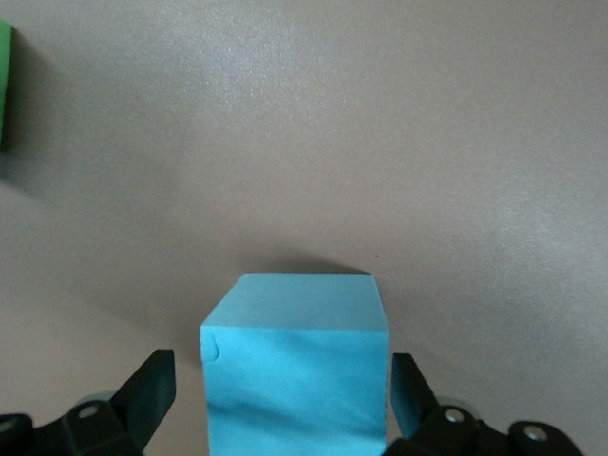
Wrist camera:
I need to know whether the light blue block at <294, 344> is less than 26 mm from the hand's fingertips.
No.

